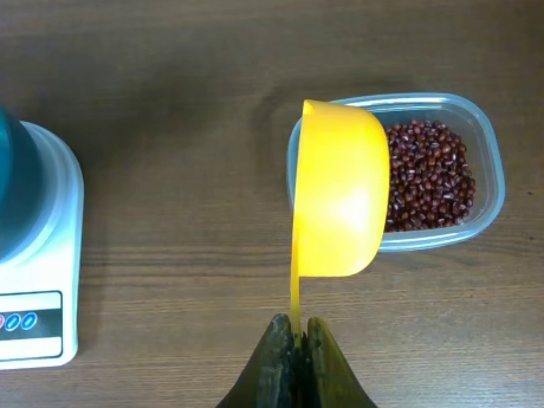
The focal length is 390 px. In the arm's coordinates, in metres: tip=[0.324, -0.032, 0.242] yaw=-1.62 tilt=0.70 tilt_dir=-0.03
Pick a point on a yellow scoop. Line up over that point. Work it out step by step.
Yellow scoop: pixel (338, 189)
Spot straight below the gripper: (308, 310)
Gap right in the image ≈ 0.009 m
Gap up in the image ≈ 0.036 m
Image right, in the arm's axes = (cos(yaw), sin(yaw)) = (cos(-1.62), sin(-1.62)) = (-0.049, -0.999)
Image up, in the arm's axes = (-sin(yaw), cos(yaw)) = (0.999, -0.049)
Move = gap right * image right + gap up * image up = 0.009 * (-0.049, -0.999) + 0.036 * (0.999, -0.049) = (0.036, -0.011) m
Goal = tip + move = (0.324, -0.032) + (0.036, -0.011) = (0.360, -0.043) m
Distance to move = sqrt(0.036^2 + (-0.011)^2) = 0.038 m
Lined up to begin with (within 0.02 m)? 0.038 >= 0.02, so no
